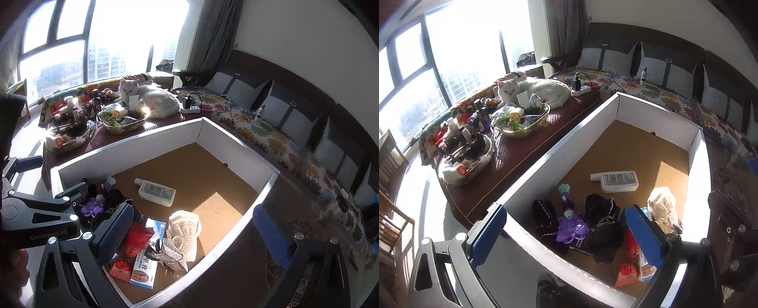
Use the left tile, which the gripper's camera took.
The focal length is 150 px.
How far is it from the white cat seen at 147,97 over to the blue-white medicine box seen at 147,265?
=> The distance is about 83.7 centimeters.
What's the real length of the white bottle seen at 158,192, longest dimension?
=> That's around 8.7 centimeters.
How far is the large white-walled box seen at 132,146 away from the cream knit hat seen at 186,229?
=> My estimate is 22.9 centimeters.
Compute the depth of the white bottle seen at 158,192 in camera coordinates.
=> The white bottle seen at 158,192 sits about 33.1 centimeters away.
